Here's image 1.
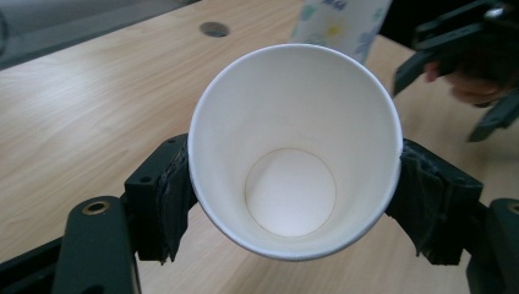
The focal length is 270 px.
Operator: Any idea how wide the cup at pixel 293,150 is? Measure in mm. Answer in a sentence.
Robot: The estimated width of the cup at pixel 293,150 is 69 mm.
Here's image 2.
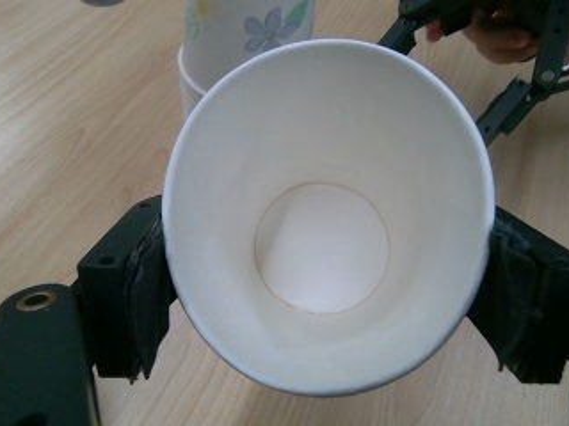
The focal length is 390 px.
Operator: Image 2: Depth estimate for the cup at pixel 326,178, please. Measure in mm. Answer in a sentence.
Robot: The cup at pixel 326,178 sits 133 mm from the camera.
